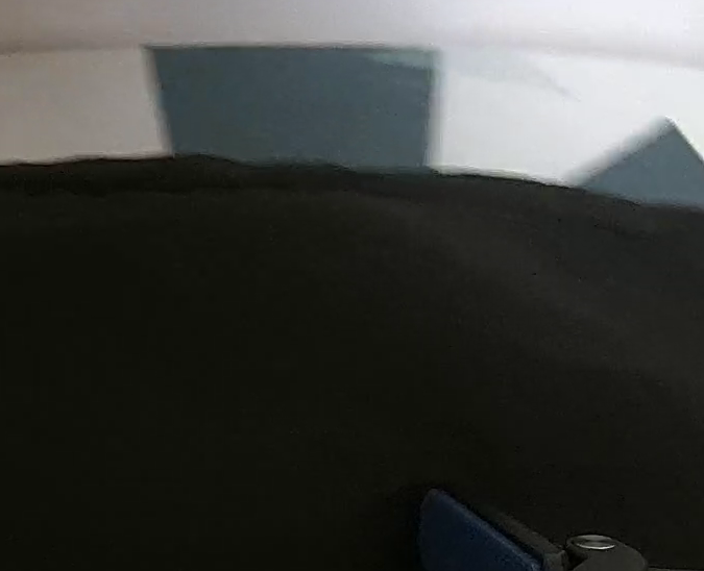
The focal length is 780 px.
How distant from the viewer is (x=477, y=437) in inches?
6.60

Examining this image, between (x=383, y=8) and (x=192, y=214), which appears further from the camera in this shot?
(x=383, y=8)

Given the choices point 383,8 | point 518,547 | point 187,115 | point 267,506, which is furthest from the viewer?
point 383,8

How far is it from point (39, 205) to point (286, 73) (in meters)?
0.106

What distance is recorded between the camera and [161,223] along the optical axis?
188 mm

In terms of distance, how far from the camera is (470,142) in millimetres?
248

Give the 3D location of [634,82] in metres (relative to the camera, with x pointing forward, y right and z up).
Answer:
(0.303, 0.121, 0.083)

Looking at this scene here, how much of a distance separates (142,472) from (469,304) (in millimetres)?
86

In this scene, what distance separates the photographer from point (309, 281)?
0.183 m

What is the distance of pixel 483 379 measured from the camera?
0.176 m

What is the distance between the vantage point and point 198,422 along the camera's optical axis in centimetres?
15.8

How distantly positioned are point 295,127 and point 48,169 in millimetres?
77

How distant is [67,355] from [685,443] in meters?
0.146

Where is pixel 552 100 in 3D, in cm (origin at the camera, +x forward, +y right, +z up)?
(27.7, 7.6, 6.7)

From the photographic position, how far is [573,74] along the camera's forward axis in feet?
0.971

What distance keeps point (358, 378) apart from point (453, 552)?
0.173 feet

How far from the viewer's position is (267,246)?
188 mm

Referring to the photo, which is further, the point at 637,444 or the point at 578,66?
the point at 578,66

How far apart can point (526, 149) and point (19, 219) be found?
15.9cm

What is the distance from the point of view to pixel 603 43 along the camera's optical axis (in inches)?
12.73

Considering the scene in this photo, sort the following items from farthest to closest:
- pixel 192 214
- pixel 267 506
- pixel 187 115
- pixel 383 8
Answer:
pixel 383 8, pixel 187 115, pixel 192 214, pixel 267 506

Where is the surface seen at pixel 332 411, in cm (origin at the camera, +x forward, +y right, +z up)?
(16.5, -0.4, -2.7)
